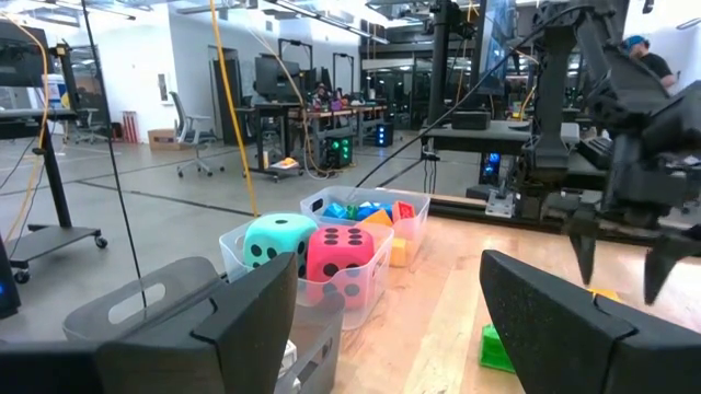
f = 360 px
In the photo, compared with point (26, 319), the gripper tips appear higher.
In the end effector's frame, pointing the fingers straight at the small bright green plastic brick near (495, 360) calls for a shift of 0.13 metres right and 0.21 metres down.
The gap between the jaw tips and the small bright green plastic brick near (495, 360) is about 0.31 metres.
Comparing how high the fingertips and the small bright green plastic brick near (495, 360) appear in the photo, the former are higher.
